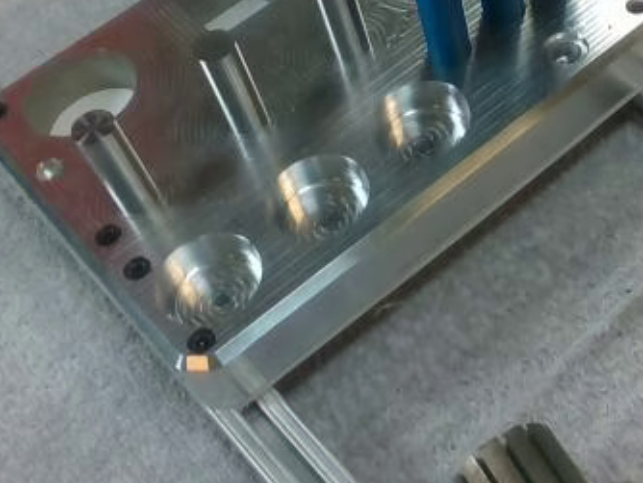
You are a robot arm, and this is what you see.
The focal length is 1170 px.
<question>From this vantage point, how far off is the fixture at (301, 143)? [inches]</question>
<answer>It's roughly 18.0 in from the lens.</answer>
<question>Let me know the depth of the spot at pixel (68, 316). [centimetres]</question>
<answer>Estimated at 50.4 cm.</answer>
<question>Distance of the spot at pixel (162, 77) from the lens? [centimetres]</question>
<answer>Maybe 49.2 cm.</answer>
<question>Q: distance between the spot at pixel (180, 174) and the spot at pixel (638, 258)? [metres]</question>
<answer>My estimate is 0.182 m.</answer>
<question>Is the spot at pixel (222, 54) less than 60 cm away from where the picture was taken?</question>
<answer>Yes.</answer>
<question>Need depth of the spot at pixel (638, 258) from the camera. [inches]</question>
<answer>I'd say 17.8 in.</answer>
